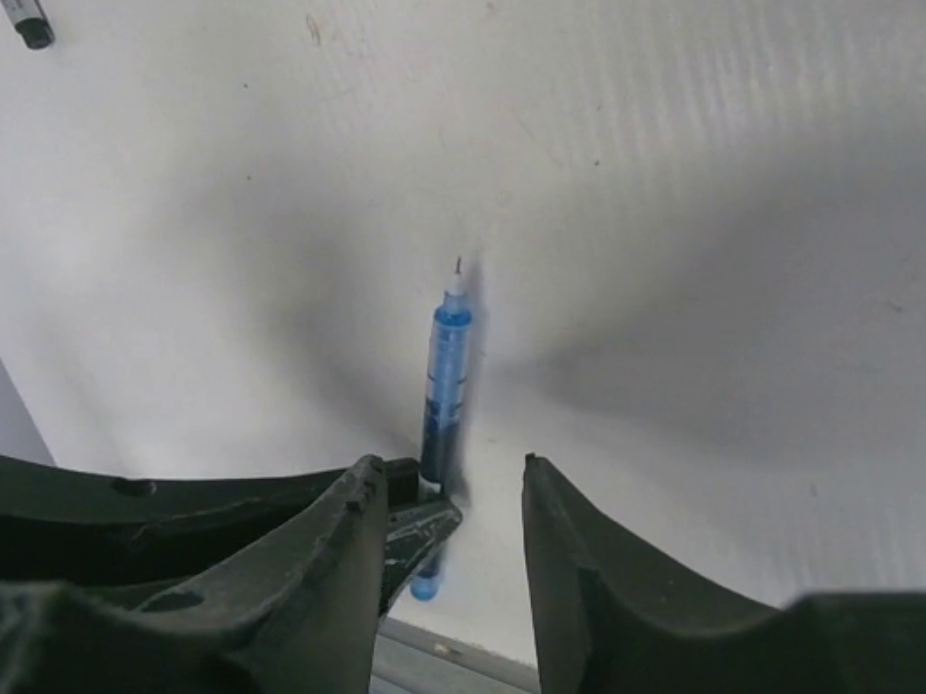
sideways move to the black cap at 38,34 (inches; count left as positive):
6.1
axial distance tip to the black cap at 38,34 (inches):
7.2
